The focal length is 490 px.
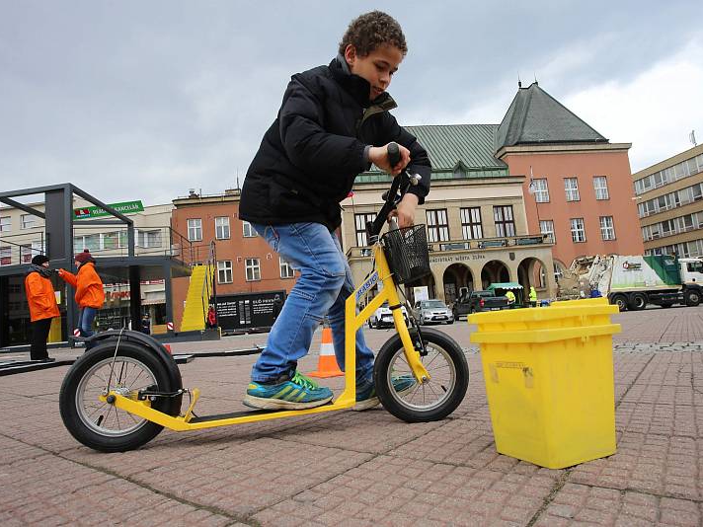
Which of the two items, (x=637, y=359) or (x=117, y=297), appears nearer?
(x=637, y=359)

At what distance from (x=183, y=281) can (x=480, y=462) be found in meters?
41.6

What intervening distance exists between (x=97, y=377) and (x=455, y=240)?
119 feet

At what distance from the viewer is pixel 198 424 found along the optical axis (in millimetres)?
2411

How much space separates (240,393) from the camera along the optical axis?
4.14 metres

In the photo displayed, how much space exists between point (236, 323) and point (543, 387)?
3107cm

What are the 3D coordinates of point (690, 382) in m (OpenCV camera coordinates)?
(2.40, 0.84, 3.45)

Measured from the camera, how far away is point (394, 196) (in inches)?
112

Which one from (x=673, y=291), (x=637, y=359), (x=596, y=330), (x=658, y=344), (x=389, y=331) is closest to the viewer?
(x=596, y=330)

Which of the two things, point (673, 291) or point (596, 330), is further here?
point (673, 291)

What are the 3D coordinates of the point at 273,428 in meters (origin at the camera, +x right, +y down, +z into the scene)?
(-0.44, 0.93, 2.78)

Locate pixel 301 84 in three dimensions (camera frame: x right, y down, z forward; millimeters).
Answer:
(-268, -966, 2667)

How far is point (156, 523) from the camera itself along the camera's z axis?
59.0 inches

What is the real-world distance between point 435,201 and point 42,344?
34166mm

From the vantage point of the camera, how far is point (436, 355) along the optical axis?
2786 mm

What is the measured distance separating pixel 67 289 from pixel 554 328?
17.5 meters

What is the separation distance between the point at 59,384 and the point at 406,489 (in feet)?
16.9

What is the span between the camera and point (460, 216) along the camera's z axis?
39.9 m

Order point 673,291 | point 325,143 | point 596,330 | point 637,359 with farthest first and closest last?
point 673,291, point 637,359, point 325,143, point 596,330

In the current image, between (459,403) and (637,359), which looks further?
(637,359)

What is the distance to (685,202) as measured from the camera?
186 ft

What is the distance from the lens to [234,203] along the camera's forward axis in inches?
1597

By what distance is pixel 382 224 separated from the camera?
2.92 meters
